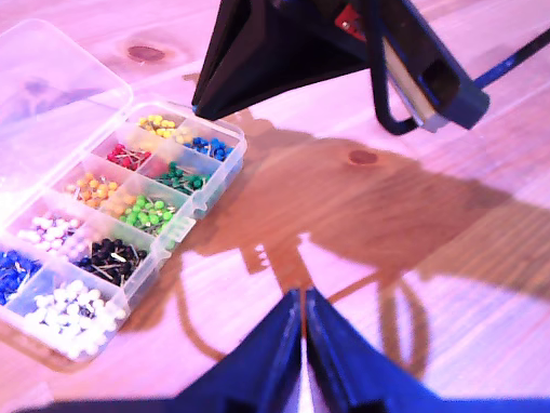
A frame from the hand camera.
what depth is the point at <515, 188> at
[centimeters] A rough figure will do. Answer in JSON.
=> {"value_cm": 26}
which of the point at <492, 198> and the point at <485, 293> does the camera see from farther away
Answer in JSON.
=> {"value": "point at <492, 198>"}
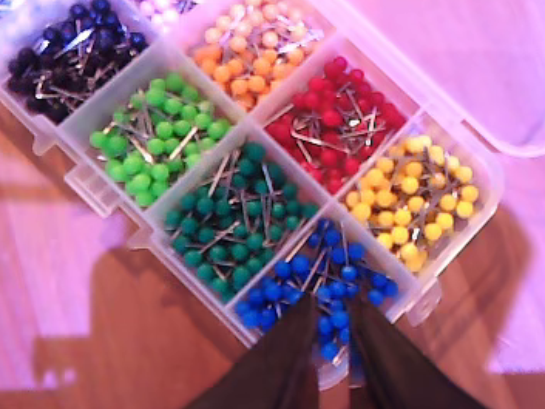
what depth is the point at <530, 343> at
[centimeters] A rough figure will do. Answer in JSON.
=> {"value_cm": 16}
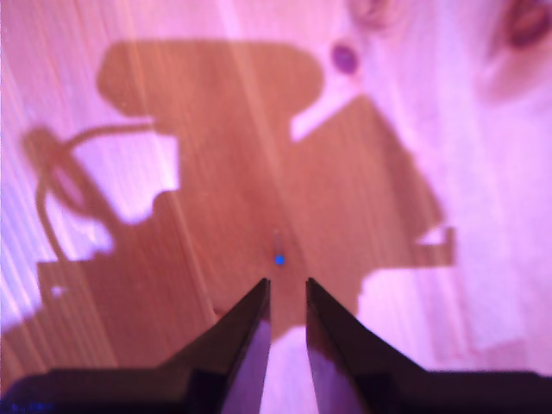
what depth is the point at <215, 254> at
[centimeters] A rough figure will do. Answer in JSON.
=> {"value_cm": 17}
